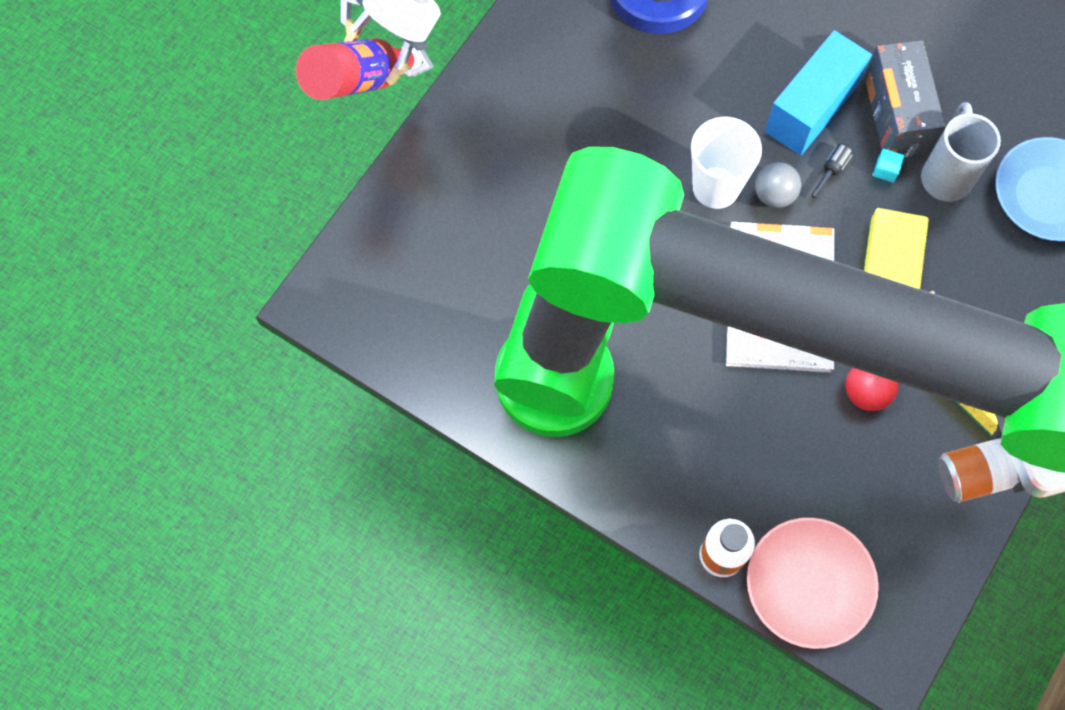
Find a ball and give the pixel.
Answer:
(778, 184)

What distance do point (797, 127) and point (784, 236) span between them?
13.8cm

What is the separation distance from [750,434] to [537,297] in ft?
1.28

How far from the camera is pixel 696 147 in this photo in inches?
63.01

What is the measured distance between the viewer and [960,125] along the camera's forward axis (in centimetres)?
160.2

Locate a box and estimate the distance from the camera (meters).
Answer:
(904, 99), 1.626 meters

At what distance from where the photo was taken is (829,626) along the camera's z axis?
1.48 metres

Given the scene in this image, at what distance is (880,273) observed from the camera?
159.3 cm

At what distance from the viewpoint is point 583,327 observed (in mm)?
1264

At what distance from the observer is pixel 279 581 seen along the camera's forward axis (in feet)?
7.47

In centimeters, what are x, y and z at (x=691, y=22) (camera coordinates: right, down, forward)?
(21.1, -44.4, 173.8)

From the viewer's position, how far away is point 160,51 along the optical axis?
262.6 cm

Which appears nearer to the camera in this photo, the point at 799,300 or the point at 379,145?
the point at 799,300

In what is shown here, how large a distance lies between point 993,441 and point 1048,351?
28.2 cm

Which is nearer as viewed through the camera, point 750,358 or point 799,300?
point 799,300

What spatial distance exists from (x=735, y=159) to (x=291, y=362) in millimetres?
1068

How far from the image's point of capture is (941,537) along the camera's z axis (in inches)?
59.86

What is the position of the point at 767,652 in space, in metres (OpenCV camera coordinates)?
(0.401, 0.507, 2.227)

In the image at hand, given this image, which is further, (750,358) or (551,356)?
(750,358)
